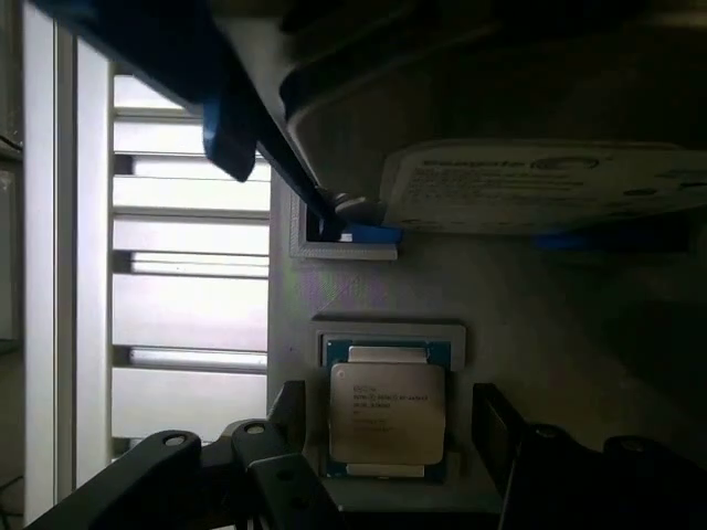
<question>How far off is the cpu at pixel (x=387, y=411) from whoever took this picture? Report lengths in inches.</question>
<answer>6.2 in</answer>
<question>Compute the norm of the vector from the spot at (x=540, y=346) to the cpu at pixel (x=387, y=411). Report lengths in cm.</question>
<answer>6.5 cm</answer>
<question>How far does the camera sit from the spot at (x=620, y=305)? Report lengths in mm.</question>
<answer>166 mm</answer>
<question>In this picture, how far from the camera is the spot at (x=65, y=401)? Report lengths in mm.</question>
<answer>184 mm</answer>
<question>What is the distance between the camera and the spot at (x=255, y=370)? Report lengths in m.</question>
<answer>0.180 m</answer>
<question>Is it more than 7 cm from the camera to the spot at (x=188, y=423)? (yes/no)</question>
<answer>yes</answer>
